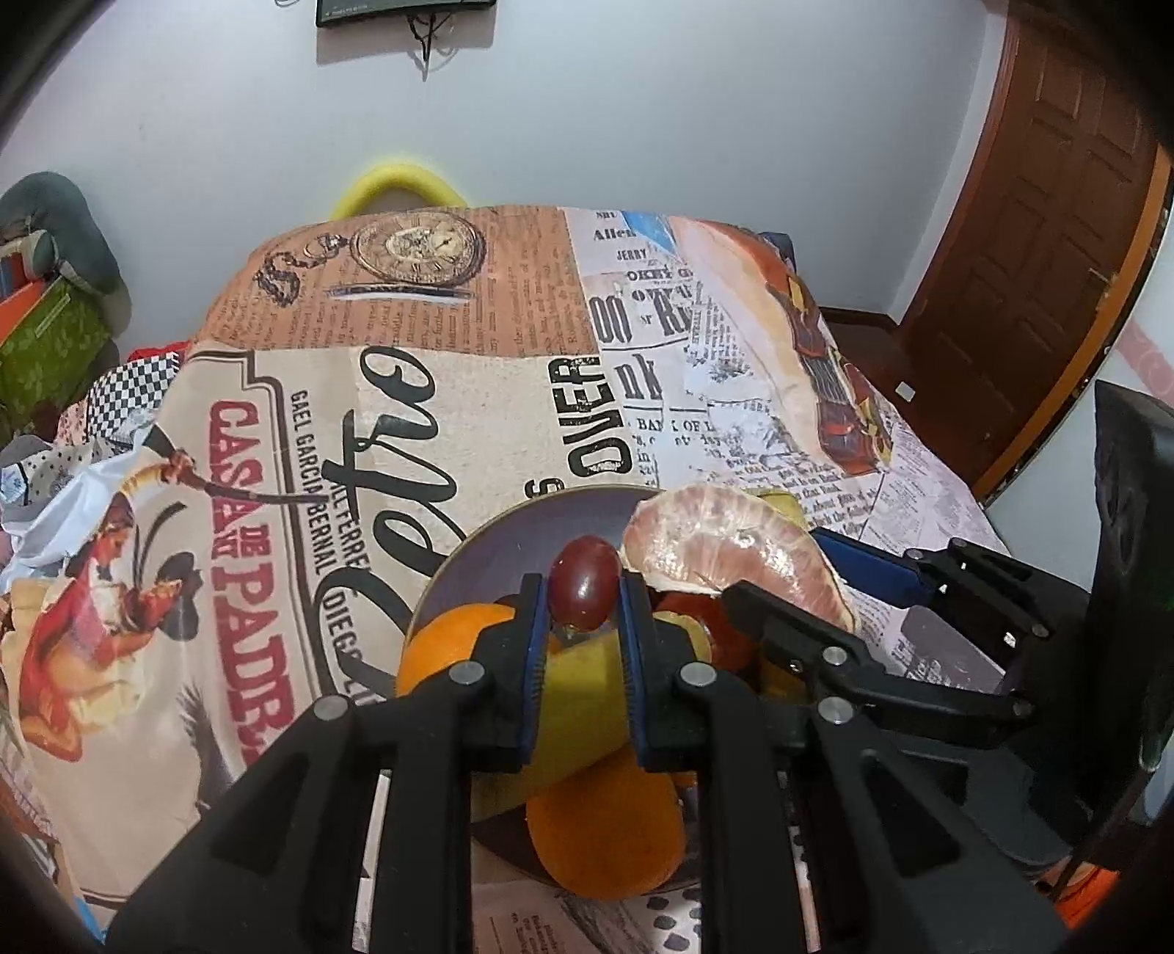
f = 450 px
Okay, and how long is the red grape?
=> Roughly 0.027 m
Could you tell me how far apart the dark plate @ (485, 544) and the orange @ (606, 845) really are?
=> Roughly 0.141 m
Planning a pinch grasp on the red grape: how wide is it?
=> Roughly 0.019 m
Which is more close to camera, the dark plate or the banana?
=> The banana
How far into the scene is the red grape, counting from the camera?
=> Roughly 0.113 m
